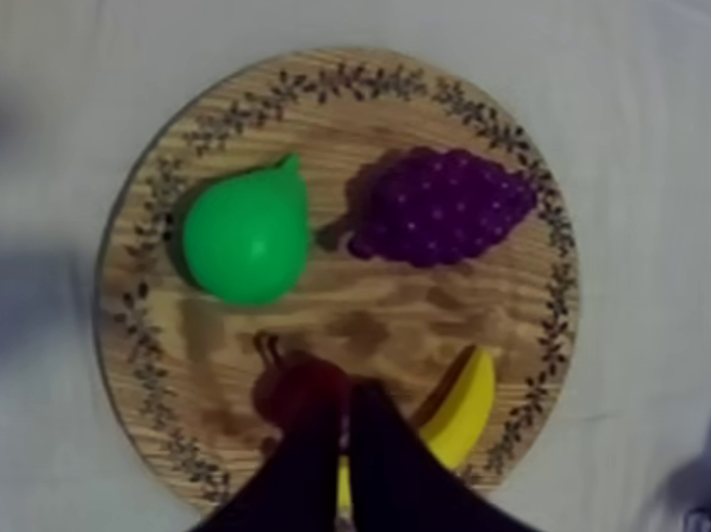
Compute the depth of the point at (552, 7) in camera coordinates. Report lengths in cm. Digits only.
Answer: 47.7
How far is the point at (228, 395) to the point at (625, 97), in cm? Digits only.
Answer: 39.5
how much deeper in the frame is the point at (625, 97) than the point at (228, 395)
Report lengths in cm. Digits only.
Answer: 11.3
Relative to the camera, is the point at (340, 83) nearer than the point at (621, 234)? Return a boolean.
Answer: True
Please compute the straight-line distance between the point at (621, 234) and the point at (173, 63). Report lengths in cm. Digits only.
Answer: 36.6
